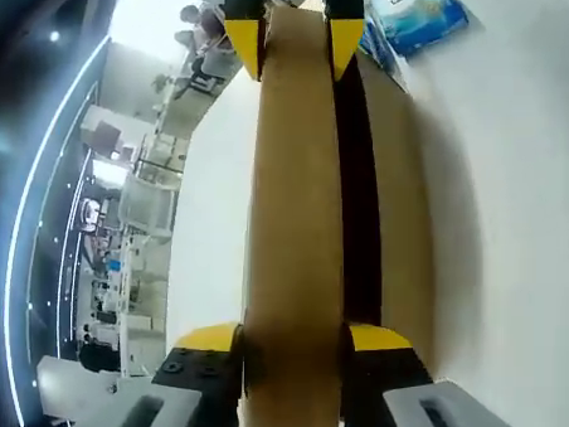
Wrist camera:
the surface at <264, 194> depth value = 11.9 centimetres
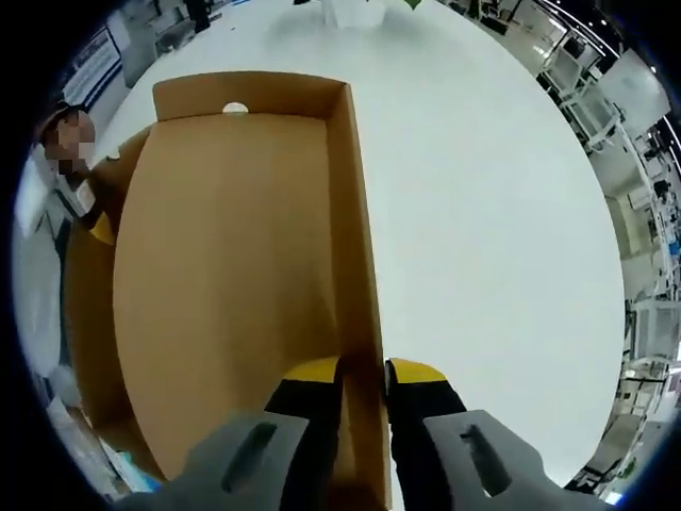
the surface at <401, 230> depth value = 19.4 centimetres
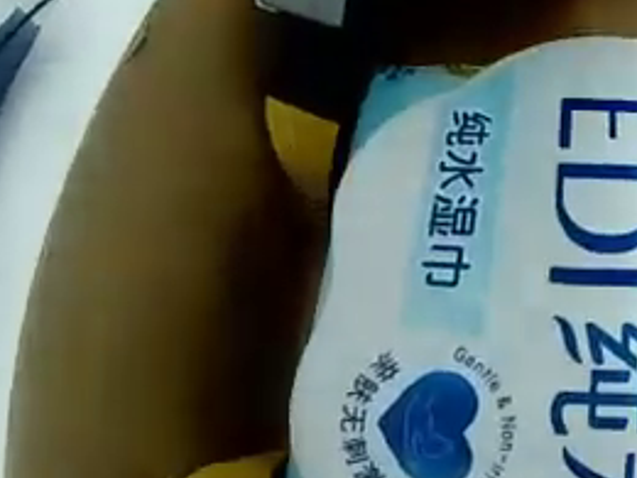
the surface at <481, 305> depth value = 6.9 centimetres
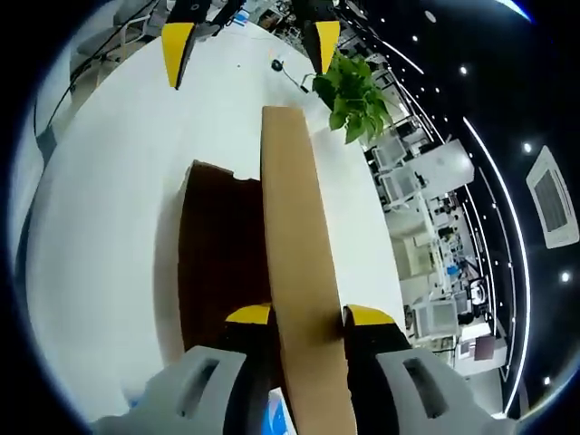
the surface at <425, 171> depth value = 419.8 centimetres
